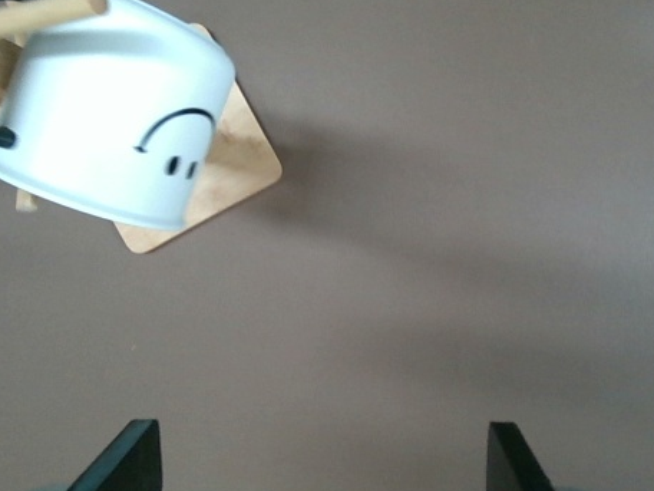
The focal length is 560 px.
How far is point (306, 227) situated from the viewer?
523mm

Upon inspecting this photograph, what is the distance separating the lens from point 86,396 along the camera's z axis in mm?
545

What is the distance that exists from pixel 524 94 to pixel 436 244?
161 millimetres

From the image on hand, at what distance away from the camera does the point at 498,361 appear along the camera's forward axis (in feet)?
1.704

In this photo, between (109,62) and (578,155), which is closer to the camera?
(109,62)

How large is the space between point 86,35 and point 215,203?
299mm

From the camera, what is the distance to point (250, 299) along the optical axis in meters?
0.530

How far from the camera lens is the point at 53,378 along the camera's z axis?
546 mm

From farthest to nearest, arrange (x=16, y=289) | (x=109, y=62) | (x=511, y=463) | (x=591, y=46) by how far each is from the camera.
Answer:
1. (x=16, y=289)
2. (x=591, y=46)
3. (x=109, y=62)
4. (x=511, y=463)

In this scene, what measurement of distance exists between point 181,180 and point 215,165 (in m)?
0.276

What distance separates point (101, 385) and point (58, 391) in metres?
0.042

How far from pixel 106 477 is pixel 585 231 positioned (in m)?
0.485

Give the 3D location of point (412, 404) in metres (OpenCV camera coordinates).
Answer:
(0.082, 0.151, 0.527)

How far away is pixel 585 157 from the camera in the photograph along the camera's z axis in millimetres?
503

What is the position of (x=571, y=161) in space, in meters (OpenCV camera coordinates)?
(0.228, -0.078, 0.504)

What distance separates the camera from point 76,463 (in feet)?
1.802

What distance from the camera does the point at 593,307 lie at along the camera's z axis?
1.676 feet

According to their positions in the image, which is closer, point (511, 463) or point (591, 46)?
point (511, 463)

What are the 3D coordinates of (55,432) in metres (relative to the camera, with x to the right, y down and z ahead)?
(-0.261, 0.180, 0.549)

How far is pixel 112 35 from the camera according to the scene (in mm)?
222

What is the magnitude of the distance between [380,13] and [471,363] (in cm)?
33.7

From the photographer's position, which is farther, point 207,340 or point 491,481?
point 207,340

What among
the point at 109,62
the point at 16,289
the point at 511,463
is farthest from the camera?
the point at 16,289
